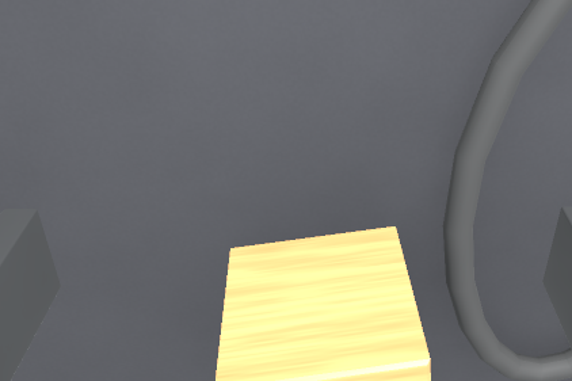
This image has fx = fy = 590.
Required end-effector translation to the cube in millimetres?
4 to the right; 19 down; 9 back
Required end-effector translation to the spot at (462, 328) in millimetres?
37 to the right; 48 down; 23 forward
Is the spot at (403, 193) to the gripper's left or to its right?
right
